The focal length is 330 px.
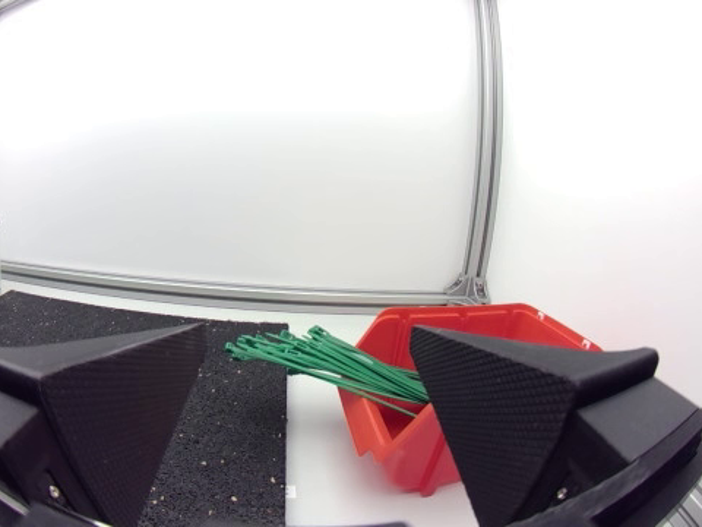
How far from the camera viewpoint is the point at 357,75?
0.550 metres

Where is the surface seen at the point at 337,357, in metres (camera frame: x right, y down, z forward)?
(-0.012, 0.088, 0.303)

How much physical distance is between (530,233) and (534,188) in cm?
7.7

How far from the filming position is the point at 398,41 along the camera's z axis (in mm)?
541

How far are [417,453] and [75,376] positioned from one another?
0.229 meters

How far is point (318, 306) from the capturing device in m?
0.611

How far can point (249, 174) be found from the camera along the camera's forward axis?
569mm

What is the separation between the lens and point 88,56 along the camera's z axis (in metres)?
0.431

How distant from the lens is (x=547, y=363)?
2.07 inches

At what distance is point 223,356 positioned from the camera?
1.304ft

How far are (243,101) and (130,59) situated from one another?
0.890ft

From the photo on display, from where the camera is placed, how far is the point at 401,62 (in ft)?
1.815

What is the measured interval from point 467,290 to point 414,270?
118 mm

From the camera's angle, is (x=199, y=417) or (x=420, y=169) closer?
(x=199, y=417)

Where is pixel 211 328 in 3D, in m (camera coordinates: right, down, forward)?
(-0.209, 0.101, 0.466)

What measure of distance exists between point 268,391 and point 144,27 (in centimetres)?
70.1

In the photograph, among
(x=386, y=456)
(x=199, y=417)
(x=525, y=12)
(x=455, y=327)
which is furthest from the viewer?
(x=525, y=12)

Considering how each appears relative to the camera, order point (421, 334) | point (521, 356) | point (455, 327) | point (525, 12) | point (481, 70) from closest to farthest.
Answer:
point (521, 356)
point (421, 334)
point (455, 327)
point (525, 12)
point (481, 70)

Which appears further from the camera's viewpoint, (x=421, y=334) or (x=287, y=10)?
(x=287, y=10)

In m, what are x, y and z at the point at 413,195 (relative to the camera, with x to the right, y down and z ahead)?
(0.122, -0.130, 0.628)

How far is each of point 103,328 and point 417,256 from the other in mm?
582

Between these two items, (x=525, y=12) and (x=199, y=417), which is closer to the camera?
(x=199, y=417)

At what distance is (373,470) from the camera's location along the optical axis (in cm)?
26.1
